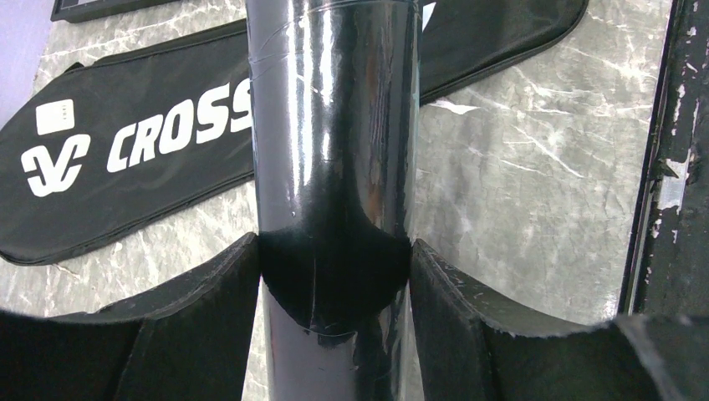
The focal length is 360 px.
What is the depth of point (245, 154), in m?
0.326
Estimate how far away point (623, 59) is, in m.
0.228
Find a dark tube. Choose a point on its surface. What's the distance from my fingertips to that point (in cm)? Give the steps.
Where the fingertips would meet: pixel (338, 245), depth ~ 14.9 cm
Dark tube: pixel (333, 48), depth ~ 10.9 cm
Ahead = object depth - fingertip depth = 10.9 - 14.9 = -4.0 cm
Right of the fingertips ~ 0.0 cm
Down from the fingertips ~ -6.5 cm
Straight-line distance = sqrt(ahead**2 + right**2 + down**2) = sqrt((-4.0)**2 + 0.0**2 + (-6.5)**2) = 7.6 cm
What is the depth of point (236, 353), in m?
0.112
